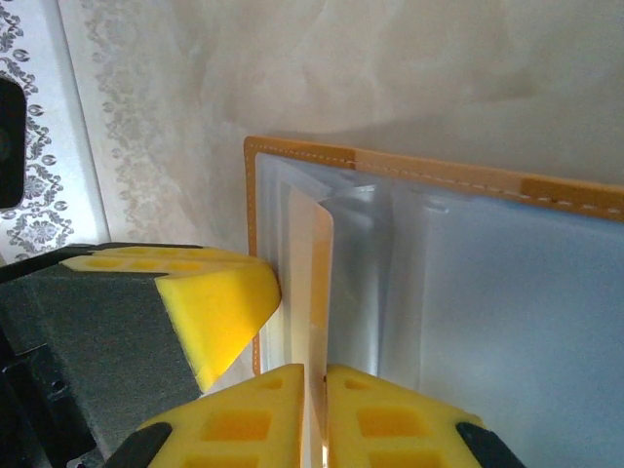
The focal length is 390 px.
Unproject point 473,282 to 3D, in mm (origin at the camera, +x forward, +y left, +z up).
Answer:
(75, -32, -9)

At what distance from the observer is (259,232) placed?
5.71 inches

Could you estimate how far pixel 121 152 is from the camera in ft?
1.061

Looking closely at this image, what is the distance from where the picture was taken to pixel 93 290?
100 millimetres

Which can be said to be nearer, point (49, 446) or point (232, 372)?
point (49, 446)

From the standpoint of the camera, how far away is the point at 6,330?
103 mm

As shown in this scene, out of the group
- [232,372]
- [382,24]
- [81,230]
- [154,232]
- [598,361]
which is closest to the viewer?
[598,361]

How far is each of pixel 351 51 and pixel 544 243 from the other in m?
0.063

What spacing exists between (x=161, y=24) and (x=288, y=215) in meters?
0.137

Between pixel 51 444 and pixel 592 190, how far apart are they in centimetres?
14.7

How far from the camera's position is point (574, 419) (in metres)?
0.064

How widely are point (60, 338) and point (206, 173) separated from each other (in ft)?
0.341

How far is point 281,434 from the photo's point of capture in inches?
2.38

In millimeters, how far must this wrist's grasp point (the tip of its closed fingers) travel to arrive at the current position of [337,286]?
25

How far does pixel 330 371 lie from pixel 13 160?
0.428ft

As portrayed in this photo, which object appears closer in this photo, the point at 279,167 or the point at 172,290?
the point at 172,290

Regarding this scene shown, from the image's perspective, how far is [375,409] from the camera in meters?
0.070

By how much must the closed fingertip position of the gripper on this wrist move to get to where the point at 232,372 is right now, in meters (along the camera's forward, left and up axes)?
(0.132, 0.047, -0.044)

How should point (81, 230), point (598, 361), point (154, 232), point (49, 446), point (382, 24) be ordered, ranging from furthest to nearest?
point (81, 230)
point (154, 232)
point (49, 446)
point (382, 24)
point (598, 361)

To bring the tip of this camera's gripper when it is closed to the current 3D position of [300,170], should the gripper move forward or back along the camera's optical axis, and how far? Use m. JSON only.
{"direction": "forward", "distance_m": 0.022}

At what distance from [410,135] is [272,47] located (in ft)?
0.198

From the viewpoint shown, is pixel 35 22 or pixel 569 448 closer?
pixel 569 448

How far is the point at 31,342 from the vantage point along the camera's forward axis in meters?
0.104

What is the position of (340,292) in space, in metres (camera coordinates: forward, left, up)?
(0.103, -0.008, -0.014)

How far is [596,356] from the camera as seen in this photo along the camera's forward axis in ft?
0.195

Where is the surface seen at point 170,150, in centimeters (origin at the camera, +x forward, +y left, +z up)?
(22.0, 8.2, 5.0)

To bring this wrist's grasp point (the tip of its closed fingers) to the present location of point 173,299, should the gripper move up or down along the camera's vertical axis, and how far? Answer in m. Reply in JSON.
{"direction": "up", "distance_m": 0.019}
